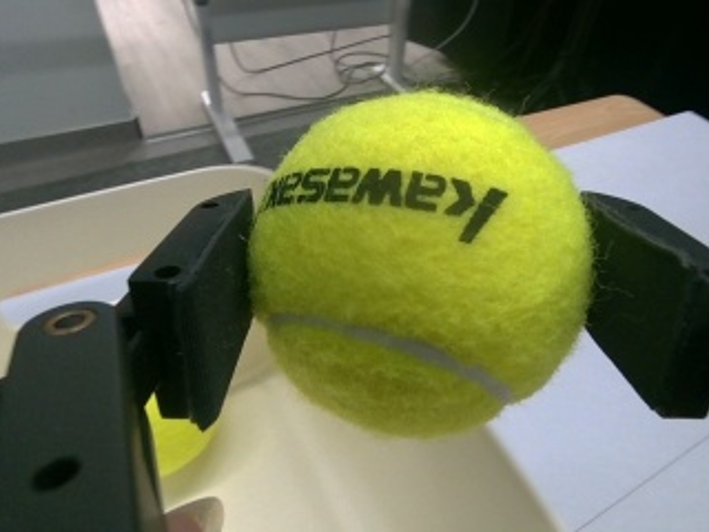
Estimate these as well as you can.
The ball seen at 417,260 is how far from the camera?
About 0.077 meters.
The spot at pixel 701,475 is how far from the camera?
About 0.274 meters.
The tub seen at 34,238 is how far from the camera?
About 0.205 meters.
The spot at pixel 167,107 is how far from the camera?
About 1.878 meters.
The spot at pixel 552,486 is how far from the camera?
About 0.266 meters.
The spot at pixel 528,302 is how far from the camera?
About 0.078 meters.
